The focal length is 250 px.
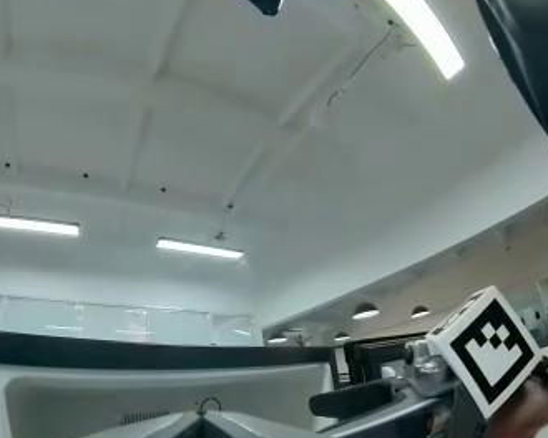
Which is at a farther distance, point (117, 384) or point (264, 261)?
point (264, 261)

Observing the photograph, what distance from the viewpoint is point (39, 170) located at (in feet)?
8.399

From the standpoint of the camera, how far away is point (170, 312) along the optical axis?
4.066 meters

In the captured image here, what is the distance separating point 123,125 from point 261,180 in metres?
2.039

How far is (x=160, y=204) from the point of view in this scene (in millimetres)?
3675

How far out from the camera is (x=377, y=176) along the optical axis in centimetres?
410.8

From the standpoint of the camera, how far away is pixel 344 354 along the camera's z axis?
32.5 centimetres

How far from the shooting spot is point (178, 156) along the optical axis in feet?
10.778

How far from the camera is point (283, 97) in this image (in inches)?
118.24

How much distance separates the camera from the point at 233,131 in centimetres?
322.2

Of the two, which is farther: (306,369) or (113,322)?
(113,322)

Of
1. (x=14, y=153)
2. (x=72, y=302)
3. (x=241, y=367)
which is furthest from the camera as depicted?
(x=72, y=302)

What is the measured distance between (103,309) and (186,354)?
431.2 cm

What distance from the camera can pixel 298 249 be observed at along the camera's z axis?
16.993 feet

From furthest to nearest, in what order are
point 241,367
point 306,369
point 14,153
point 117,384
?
point 14,153 > point 306,369 > point 241,367 > point 117,384

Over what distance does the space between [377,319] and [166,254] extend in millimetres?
4419

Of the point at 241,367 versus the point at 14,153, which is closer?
the point at 241,367

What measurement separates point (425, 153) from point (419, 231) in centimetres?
110.7

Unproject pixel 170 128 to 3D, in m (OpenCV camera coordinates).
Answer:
(-1.184, -1.150, 2.929)

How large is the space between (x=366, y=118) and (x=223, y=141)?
182.9 cm

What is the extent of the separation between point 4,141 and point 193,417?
389.0 cm

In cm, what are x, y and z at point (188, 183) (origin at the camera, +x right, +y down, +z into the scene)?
(-123.7, -57.2, 368.2)

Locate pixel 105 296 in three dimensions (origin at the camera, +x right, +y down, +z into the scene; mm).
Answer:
(-2813, 1179, 3441)
